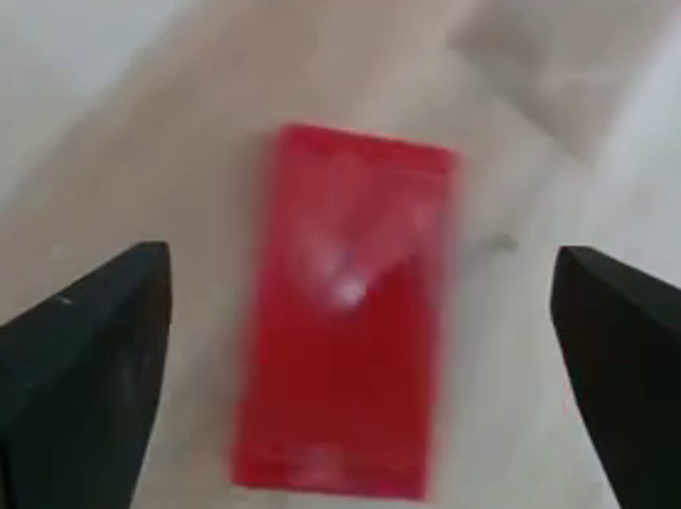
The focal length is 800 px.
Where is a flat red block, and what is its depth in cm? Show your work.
Location: (347, 308)
Opposite edges: (326, 492), (360, 132)
Size in the image = √((360 - 326)² + (492 - 132)²) = 362 px
True size ≈ 6.6 cm
Depth = focal length × true size / size in the image = 800 × 6.6 / 362 = 14.6 cm
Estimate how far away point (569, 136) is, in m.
0.167
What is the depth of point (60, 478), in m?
0.070
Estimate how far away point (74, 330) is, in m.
0.078
